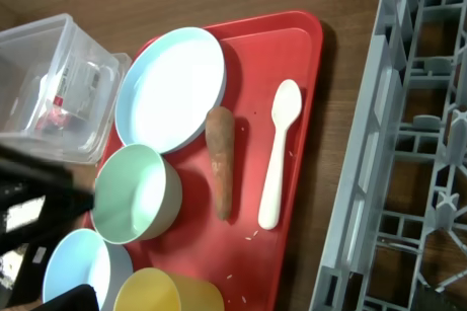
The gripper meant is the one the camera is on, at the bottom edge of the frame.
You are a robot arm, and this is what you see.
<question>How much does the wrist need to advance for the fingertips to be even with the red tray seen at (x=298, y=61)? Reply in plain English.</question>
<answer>Approximately 12.6 in.</answer>
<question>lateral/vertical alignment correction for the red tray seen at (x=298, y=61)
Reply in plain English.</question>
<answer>1.9 in right and 1.6 in up in the gripper's frame.</answer>
